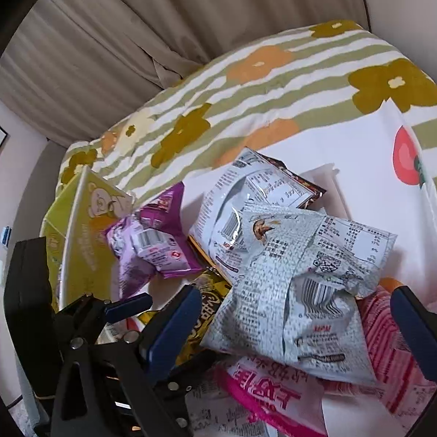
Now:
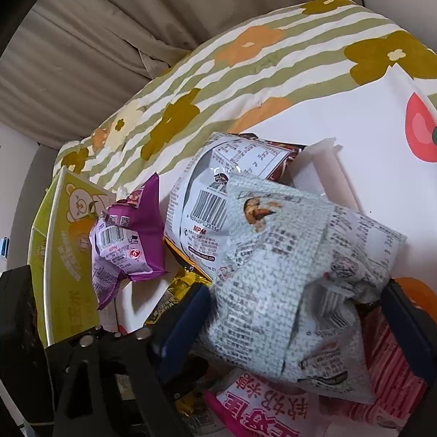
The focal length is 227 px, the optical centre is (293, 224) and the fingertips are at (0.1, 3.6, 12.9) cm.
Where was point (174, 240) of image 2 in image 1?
[201, 245]
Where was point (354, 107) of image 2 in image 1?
[352, 137]
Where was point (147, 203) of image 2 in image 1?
[173, 209]
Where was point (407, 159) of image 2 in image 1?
[392, 182]
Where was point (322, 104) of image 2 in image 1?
[325, 133]
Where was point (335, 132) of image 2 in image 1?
[334, 157]
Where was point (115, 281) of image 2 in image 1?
[146, 279]
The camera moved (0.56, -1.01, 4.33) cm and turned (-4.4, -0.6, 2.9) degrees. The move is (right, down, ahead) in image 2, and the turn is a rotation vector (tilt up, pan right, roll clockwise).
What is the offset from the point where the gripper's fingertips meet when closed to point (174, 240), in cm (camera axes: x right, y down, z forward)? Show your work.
In image 1: (201, 245)
Lens distortion: too large to triangulate
Depth by eye ≈ 16.1 cm
Right of the camera ≈ -9.5 cm
Down from the camera ≈ 1.3 cm
Offset = (right, down, depth) - fingertips = (-9.5, 1.3, 16.1) - (0.1, 3.6, 12.9) = (-9.6, -2.3, 3.2) cm
Is that point where the fingertips would close? no
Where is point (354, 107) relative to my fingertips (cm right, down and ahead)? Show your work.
In image 1: (352, 137)
Lens distortion: too large to triangulate
Depth by eye ≈ 20.0 cm
Right of the camera ≈ 6.0 cm
Down from the camera ≈ -11.7 cm
Offset = (right, down, depth) - fingertips = (6.0, -11.7, 20.0) - (0.1, 3.6, 12.9) = (5.9, -15.3, 7.1) cm
Is that point where the fingertips would close? no
